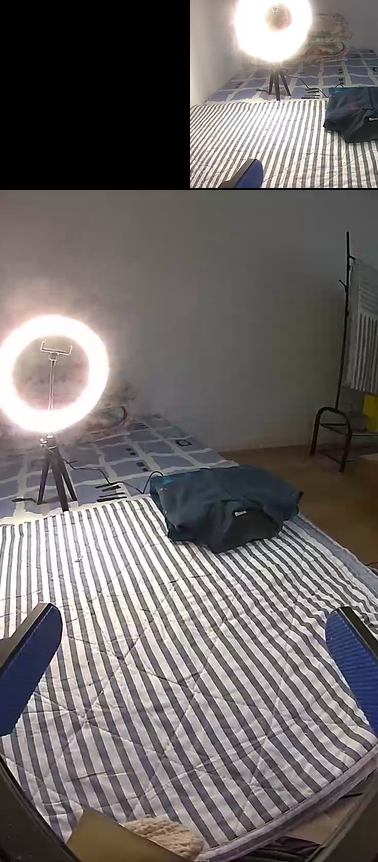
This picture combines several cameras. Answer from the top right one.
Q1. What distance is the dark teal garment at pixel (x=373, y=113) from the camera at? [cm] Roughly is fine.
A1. 57 centimeters.

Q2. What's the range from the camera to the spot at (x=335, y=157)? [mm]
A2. 515 millimeters.

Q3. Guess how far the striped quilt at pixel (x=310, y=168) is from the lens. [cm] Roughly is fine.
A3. 50 centimeters.

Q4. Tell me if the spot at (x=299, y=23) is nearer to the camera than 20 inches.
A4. Nope.

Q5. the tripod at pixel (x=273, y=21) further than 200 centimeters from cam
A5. Nope.

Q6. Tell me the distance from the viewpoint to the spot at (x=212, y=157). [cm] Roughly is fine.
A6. 60 centimeters.

